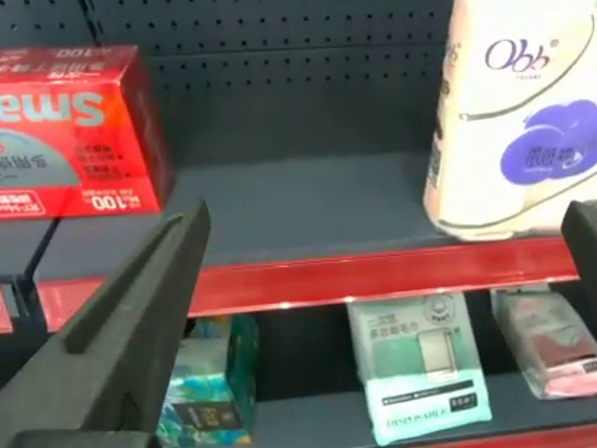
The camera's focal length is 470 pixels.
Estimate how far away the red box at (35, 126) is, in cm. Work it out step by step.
Real size ≈ 13.2 cm
Edge pixels: (34, 50), (38, 217)
Size in pixels = √((38 - 34)² + (217 - 50)²) = 167 px
Distance = focal length × real size / size in pixels = 470 × 13.2 / 167 = 37.1 cm
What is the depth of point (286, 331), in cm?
75.9
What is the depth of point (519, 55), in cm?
28.6
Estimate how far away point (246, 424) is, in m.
0.615
